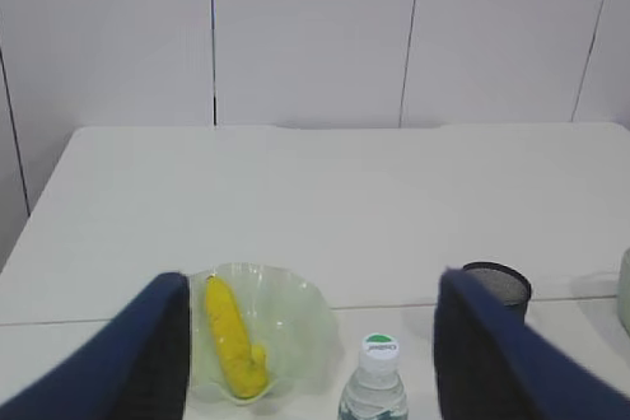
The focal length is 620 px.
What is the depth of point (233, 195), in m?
1.080
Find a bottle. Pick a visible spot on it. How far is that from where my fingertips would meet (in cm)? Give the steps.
Where the fingertips would meet: at (313, 316), depth ≈ 12.0 cm
Bottle: at (372, 419), depth ≈ 51.7 cm
Forward = object depth − fingertip depth = 51.7 − 12.0 = 39.7 cm
Right of the fingertips ≈ 5.6 cm
Down from the fingertips ≈ 18.9 cm
Distance = √(forward² + right² + down²) = √(39.7² + 5.6² + 18.9²) = 44.3 cm
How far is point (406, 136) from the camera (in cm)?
134.0
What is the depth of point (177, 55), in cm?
125.9
